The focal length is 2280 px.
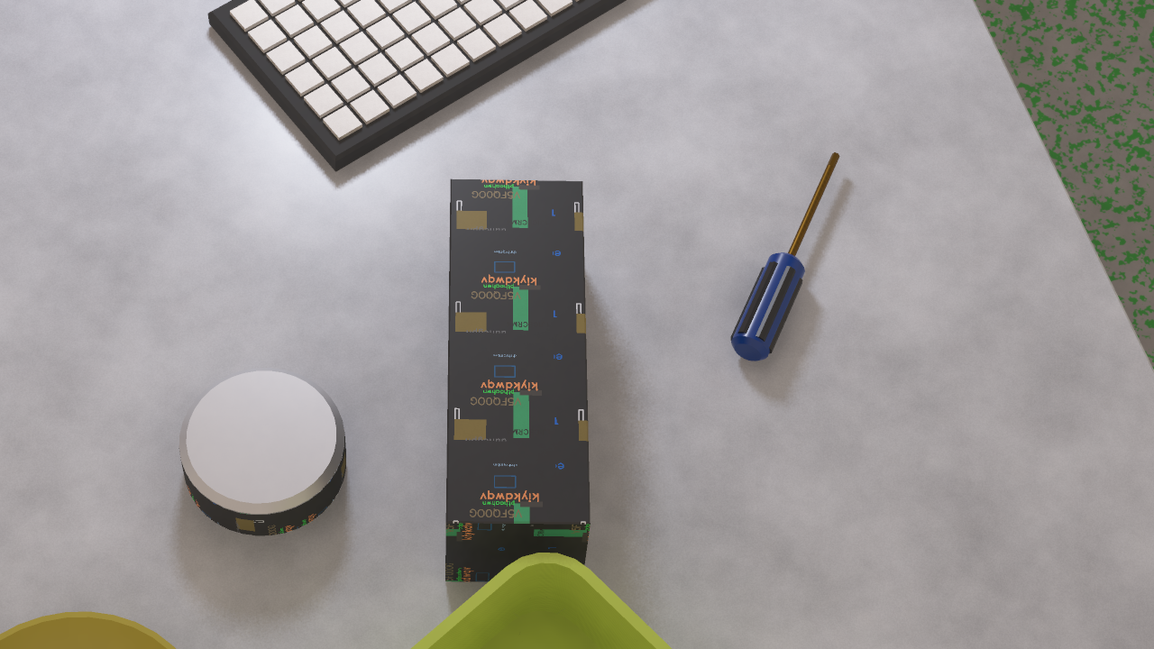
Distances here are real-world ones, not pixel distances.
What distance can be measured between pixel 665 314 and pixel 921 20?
265mm

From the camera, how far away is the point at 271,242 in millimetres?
1274

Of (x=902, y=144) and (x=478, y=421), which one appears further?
(x=902, y=144)

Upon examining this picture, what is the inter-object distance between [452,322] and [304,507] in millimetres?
121

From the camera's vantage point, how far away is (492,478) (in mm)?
1127

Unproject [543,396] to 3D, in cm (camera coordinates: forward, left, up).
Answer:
(115.2, 1.7, -3.6)

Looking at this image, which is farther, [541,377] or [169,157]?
[169,157]

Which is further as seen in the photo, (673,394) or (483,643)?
(673,394)

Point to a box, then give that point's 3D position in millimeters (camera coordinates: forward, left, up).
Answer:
(516,376), at (1157, 31, -26)

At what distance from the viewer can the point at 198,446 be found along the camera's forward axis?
46.00 inches

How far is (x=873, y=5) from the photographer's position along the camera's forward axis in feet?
4.53

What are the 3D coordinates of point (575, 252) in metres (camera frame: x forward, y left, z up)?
(1.196, 0.001, 0.038)

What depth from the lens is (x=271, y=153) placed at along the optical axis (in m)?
1.30

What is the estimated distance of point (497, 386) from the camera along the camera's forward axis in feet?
3.78

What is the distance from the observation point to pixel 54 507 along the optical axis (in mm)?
1185

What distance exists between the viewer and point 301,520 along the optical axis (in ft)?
3.86

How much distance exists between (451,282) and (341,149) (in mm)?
150

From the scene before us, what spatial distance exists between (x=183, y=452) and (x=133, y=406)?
0.209 feet
